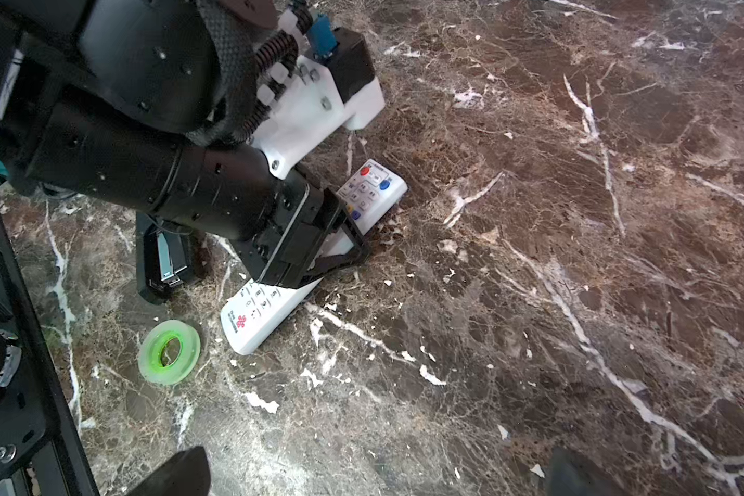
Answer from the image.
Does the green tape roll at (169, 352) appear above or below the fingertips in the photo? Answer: above
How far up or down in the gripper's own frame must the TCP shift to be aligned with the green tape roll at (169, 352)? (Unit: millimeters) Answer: down 114 millimeters
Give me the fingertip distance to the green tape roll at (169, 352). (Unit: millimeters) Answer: ~285 millimeters
